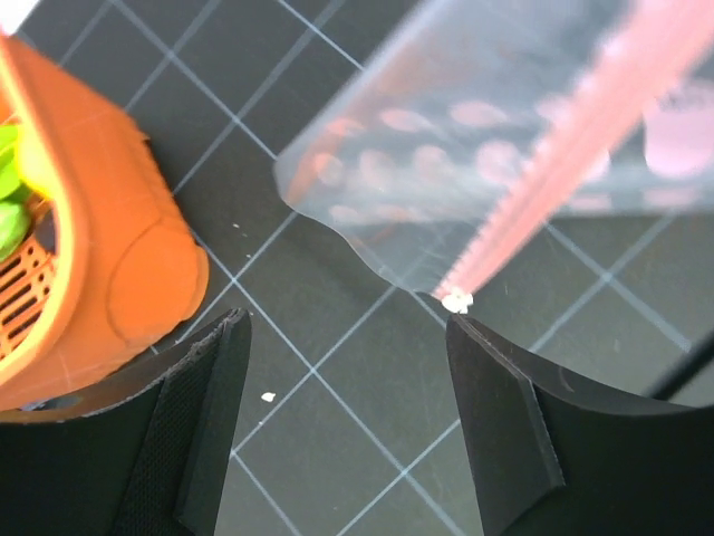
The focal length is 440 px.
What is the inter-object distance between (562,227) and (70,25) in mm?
543

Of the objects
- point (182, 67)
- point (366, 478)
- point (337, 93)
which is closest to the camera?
point (366, 478)

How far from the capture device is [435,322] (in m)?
0.347

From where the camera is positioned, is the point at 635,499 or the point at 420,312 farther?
the point at 420,312

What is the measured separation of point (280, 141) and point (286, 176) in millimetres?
34

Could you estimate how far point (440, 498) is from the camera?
33.4 centimetres

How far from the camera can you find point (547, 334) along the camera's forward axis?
0.325m

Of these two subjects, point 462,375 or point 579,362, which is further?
point 579,362

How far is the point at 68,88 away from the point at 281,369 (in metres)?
0.273

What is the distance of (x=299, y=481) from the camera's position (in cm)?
36.3

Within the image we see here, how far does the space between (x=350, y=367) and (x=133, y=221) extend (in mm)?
197

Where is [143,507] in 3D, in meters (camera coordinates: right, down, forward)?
(-0.037, 0.041, 0.075)

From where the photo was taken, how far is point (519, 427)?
0.087 m

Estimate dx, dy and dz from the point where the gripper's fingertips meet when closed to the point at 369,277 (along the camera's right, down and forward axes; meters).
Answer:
(0.013, -0.012, 0.214)

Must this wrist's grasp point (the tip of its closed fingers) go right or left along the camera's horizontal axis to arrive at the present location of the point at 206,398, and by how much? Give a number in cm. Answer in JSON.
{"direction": "left", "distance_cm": 3.3}

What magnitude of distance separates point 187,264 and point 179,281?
1.8 centimetres

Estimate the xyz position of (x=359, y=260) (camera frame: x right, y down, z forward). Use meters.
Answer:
(0.001, -0.008, 0.367)

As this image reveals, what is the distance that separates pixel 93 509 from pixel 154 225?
29.3 centimetres

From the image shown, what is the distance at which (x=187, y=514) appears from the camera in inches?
3.73

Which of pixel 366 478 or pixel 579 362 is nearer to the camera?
pixel 579 362

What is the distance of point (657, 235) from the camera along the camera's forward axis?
0.312 m

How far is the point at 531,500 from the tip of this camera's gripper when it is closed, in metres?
0.080

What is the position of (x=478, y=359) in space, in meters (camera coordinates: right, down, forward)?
(0.032, 0.023, 0.115)

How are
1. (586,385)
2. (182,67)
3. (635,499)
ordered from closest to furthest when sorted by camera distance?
(635,499) → (586,385) → (182,67)

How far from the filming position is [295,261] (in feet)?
1.252

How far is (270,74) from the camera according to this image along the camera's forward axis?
40.4cm

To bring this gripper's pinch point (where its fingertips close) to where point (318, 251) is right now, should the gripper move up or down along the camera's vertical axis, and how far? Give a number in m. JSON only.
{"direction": "up", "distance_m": 0.034}
